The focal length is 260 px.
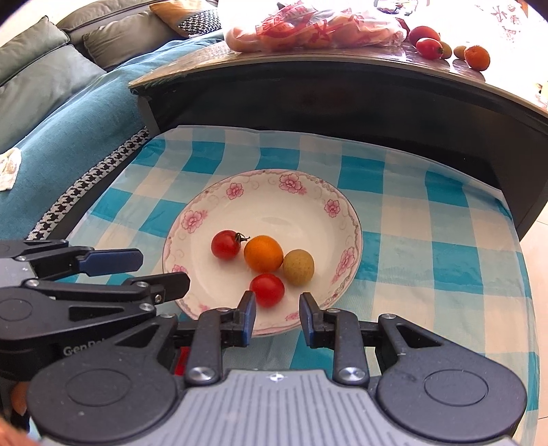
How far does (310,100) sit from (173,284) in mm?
246

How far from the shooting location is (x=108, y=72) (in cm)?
78.9

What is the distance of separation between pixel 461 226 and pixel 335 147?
17.8cm

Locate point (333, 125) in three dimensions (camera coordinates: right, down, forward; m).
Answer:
(0.073, -0.120, 0.293)

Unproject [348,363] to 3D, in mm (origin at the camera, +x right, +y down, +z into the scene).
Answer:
(20, 37, 59)

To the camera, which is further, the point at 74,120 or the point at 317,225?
the point at 74,120

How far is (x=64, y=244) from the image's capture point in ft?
0.46

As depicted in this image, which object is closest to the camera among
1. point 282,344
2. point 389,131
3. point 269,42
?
point 282,344

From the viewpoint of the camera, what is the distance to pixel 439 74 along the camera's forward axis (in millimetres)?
179

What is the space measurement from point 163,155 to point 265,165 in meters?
0.17

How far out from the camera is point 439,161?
10.51 inches

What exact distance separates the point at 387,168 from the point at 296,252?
173 millimetres

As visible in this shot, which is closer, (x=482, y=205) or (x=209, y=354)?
(x=209, y=354)

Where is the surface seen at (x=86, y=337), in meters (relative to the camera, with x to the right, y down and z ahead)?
(-0.072, 0.042, 0.071)

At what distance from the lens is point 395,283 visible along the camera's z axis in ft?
0.67

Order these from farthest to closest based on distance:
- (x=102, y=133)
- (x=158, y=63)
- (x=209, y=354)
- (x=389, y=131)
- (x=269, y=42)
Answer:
1. (x=158, y=63)
2. (x=102, y=133)
3. (x=389, y=131)
4. (x=269, y=42)
5. (x=209, y=354)

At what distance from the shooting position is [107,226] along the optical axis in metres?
0.30

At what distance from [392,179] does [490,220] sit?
5.30 inches

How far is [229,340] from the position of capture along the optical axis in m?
0.09

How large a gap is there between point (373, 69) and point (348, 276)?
0.653 feet

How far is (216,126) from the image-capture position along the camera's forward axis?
348 mm

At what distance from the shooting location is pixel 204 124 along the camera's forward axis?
0.35 m

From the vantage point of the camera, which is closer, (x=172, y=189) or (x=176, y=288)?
(x=176, y=288)
